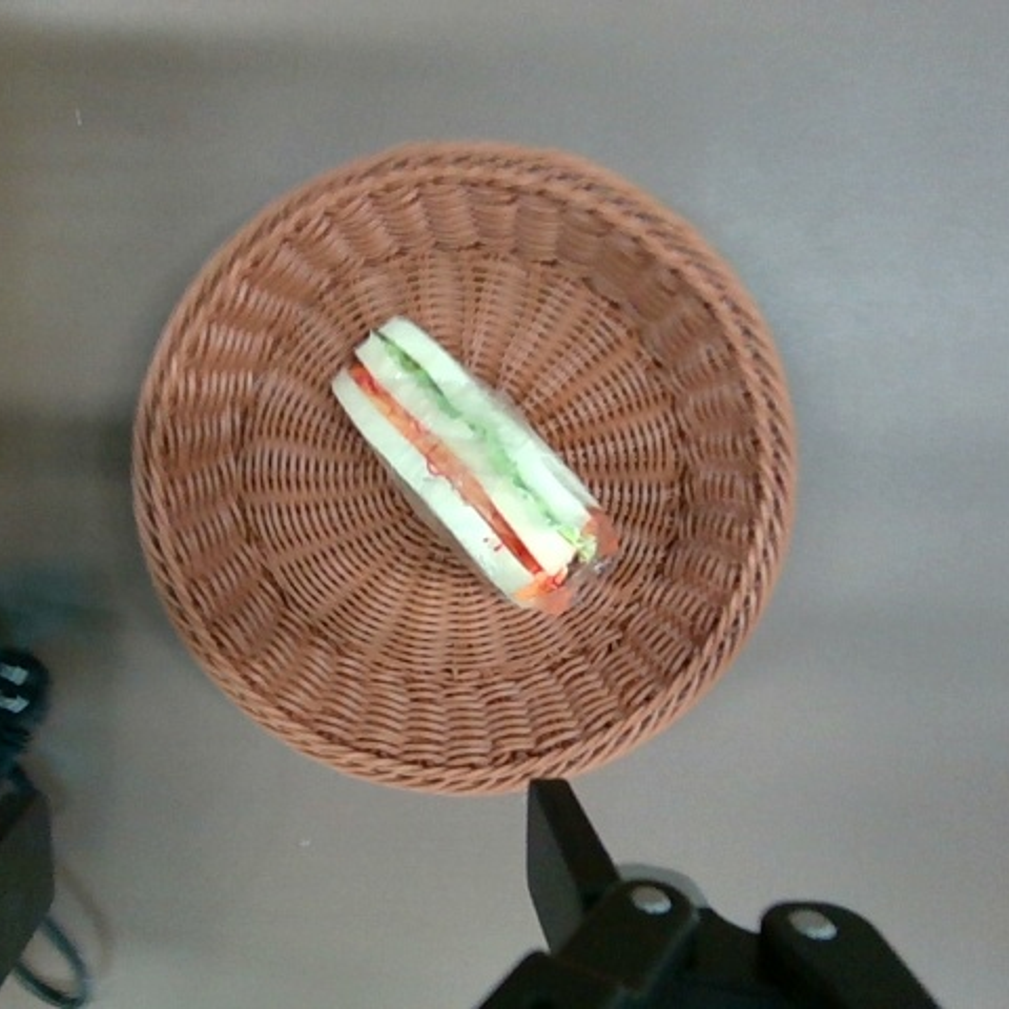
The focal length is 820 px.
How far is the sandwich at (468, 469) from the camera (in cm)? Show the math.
Physical size ≈ 5.1 cm
Edge pixels: (427, 509), (522, 419)
Size in the image = √((522 - 427)² + (509 - 419)²) = 131 px
Distance = focal length · physical size / size in the image = 820 · 5.1 / 131 = 31.9 cm
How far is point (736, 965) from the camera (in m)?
0.101
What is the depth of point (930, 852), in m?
0.446
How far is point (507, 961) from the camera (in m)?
0.477
